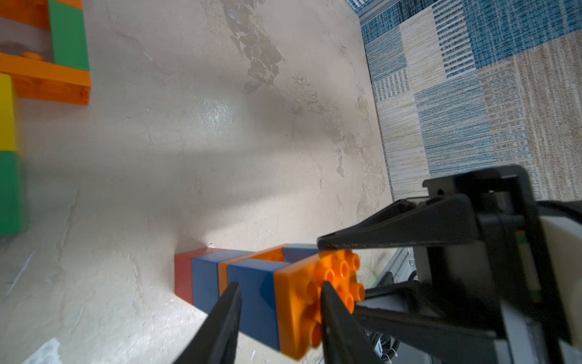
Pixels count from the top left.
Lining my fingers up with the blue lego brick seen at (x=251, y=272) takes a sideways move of 1.5 cm left.
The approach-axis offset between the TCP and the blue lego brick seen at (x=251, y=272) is 1.0 cm.
